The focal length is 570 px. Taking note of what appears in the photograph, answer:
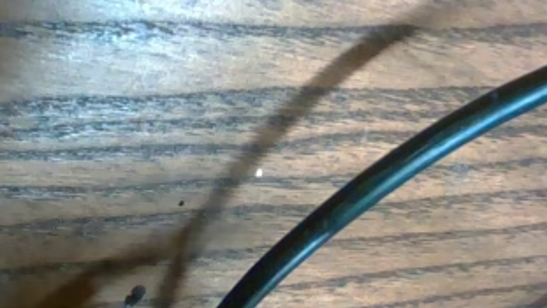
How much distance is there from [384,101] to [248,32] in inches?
1.09

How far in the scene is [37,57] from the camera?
0.222 ft

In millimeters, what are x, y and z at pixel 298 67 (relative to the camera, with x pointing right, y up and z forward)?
(3, 12, 87)

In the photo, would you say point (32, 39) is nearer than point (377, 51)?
Yes

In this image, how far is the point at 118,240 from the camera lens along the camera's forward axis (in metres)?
0.08

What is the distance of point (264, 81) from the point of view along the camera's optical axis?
8.5cm

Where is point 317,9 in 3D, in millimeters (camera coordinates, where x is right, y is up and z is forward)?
(6, 20, 85)

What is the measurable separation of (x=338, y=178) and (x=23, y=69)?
53 mm

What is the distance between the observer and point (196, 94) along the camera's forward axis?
0.08 metres

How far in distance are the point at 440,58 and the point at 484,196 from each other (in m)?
0.03

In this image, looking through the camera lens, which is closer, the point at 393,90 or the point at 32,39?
the point at 32,39

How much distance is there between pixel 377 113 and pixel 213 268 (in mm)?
36

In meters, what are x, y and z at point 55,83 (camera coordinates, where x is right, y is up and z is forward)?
(-0.028, 0.009, 0.070)

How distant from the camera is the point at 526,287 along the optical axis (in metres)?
0.14

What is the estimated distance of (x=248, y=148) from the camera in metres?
0.09

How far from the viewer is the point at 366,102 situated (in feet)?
0.31

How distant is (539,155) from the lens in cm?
12.0

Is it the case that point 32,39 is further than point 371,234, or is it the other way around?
point 371,234

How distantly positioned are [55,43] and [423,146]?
2.12 inches

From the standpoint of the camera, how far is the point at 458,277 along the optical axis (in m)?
0.12

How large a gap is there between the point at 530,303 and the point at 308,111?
8.2 cm
